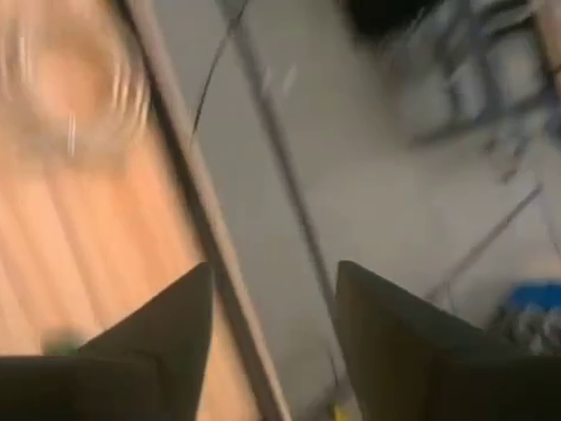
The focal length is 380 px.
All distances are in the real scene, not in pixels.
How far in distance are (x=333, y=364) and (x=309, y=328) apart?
25.6 cm

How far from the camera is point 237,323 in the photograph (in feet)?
1.502

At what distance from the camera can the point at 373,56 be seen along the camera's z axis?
2.367m

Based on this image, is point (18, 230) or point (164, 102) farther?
point (164, 102)

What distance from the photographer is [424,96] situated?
2768 mm

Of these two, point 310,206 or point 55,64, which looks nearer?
point 55,64

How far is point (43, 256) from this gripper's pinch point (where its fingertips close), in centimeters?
29.9

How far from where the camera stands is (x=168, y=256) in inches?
15.91

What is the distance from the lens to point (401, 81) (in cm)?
257.2

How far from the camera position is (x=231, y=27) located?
161.9 centimetres

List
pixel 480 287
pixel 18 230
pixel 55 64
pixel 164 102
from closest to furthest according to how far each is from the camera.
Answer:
pixel 18 230 → pixel 55 64 → pixel 164 102 → pixel 480 287

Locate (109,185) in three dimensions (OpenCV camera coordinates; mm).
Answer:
(-173, -25, 365)

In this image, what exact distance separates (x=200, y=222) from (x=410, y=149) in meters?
2.387

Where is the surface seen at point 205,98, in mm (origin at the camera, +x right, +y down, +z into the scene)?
(-305, -447, 1497)

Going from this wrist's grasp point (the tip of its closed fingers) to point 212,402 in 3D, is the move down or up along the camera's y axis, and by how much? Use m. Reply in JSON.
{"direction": "down", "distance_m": 0.203}

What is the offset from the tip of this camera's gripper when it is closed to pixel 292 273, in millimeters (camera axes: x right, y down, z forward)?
(53, 271, 1658)

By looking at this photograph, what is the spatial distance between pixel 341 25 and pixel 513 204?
8.437 ft

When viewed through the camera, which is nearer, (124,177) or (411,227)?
(124,177)

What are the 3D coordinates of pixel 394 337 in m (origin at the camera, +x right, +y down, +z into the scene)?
(0.022, 0.025, 0.077)

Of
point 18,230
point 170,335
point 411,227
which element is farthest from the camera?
point 411,227

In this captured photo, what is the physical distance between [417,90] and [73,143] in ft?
8.965

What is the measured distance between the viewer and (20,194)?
0.310 meters

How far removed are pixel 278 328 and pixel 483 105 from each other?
1990 mm

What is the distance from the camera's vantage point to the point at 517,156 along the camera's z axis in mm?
3719

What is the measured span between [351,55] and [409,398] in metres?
2.356

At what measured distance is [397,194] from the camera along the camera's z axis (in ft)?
8.035

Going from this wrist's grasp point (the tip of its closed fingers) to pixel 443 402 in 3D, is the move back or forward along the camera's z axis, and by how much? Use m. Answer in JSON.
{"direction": "back", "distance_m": 0.047}
